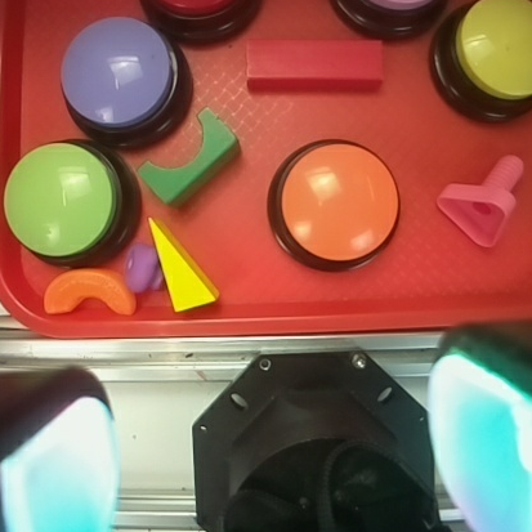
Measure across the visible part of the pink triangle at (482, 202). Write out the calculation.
Physical size ≈ 6.0 cm
Edge pixels: (458, 227), (522, 163)
Size in the image = √((522 − 458)² + (227 − 163)²) = 91 px
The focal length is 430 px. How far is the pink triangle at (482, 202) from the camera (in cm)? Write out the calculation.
Depth = focal length × physical size ÷ size in the image = 430 × 6.0 ÷ 91 = 28.4 cm
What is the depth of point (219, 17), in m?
0.284
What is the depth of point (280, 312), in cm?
28.7
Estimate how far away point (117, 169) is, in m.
0.277
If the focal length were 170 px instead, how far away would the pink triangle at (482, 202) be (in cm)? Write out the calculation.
Depth = focal length × physical size ÷ size in the image = 170 × 6.0 ÷ 91 = 11.2 cm
